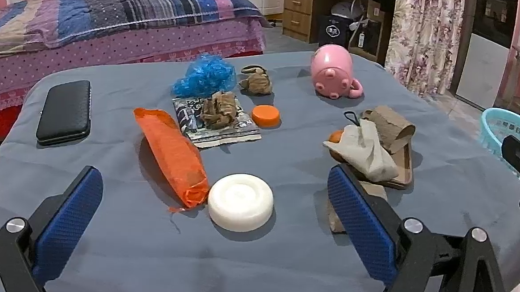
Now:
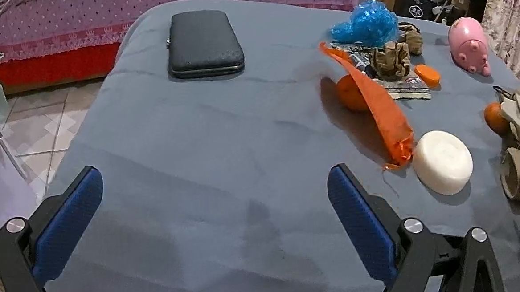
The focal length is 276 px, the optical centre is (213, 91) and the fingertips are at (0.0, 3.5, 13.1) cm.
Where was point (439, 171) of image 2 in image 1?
[224, 212]
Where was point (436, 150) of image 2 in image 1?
[228, 192]
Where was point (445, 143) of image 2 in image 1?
[238, 184]
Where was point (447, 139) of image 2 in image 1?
[242, 181]
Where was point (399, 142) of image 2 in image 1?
[187, 188]
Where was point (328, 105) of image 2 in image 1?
[143, 159]
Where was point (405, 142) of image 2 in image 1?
[195, 188]
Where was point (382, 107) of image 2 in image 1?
[176, 160]
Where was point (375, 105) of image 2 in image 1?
[167, 159]
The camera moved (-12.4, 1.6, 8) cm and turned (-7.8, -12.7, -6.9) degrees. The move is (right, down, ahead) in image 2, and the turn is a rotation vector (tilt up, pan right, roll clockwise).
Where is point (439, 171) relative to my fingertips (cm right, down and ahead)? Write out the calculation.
In image 1: (224, 212)
Lens distortion: too large to triangulate
Depth ~ 14.9 cm
Right of the camera ~ 17.2 cm
Down from the camera ~ 6.1 cm
Offset = (right, down, depth) - fingertips = (17.2, 6.1, 14.9) - (0.0, 3.5, 13.1) = (17.2, 2.6, 1.8) cm
Between the fingers? no
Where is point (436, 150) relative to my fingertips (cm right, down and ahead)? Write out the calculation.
In image 1: (228, 192)
Lens distortion: too large to triangulate
Depth ~ 16.4 cm
Right of the camera ~ 18.1 cm
Down from the camera ~ 4.8 cm
Offset = (right, down, depth) - fingertips = (18.1, 4.8, 16.4) - (0.0, 3.5, 13.1) = (18.1, 1.3, 3.3) cm
Between the fingers? no
